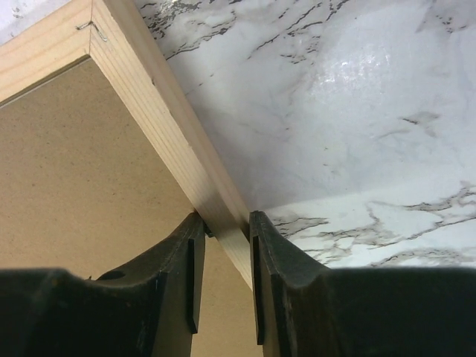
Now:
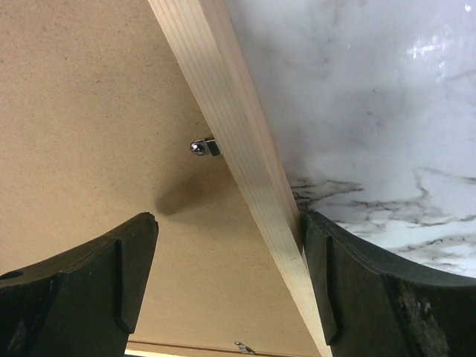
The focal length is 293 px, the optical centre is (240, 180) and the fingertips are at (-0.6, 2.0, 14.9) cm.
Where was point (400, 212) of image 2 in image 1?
[360, 237]
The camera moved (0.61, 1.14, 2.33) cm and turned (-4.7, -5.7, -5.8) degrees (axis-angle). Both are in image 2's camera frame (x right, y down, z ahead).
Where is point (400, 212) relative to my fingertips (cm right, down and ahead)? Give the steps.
In image 1: (360, 237)
Lens distortion: small
Without the rotation = (360, 237) rotated by (4.7, 5.7, 5.8) degrees = (388, 228)
Parallax in y = 228 - 212 = 16 px
Pixels from centre = 228 - 180 = 48 px
Depth = (focal length * move down - pixels from centre * move ahead) / parallax = (293 * 1.14 - 48 * 2.33) / 16 = (334.02 - 111.84) / 16 = 222.18 / 16 = 13.9 cm
Right of the camera = (x - centre x) * depth / focal length = (400 - 240) * 13.9 / 293 = 7.6 cm
Down from the camera = (y - centre y) * depth / focal length = (212 - 180) * 13.9 / 293 = 1.5 cm
Offset = (right, down, depth) - fingertips = (7.6, 1.5, 13.9) - (-0.6, 2.0, 14.9) = (8.2, -0.5, -1.0) cm
Between the fingers? no
